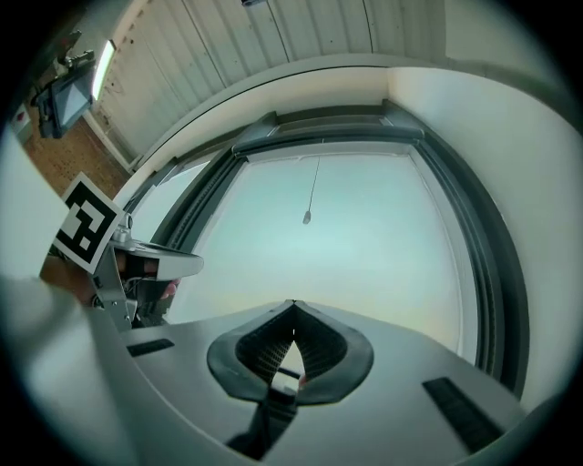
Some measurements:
- Could you estimate how far the surface at <372, 189> is from the camera in inches? Roughly is fine.
= 15
- Could you estimate how far the surface at <323, 201> is from the camera in inches? Roughly is fine.
= 16
- Could you estimate how far the small toggle near <307, 218> is from the camera in inches? Roughly is fine.
= 15
- Could you estimate how far the surface at <366, 149> is from the camera in inches? Roughly is fine.
= 19
- Could you estimate how far the surface at <328, 177> is from the camera in inches? Roughly is fine.
= 18
- Could you estimate how far the surface at <233, 132> is from the camera in inches? Roughly is fine.
= 44
- How far back from the lens is the surface at <196, 124> in inches? Roughly is fine.
= 42
- what is distance of the surface at <209, 219> to the camera
Give it in inches. Roughly is fine.
= 19
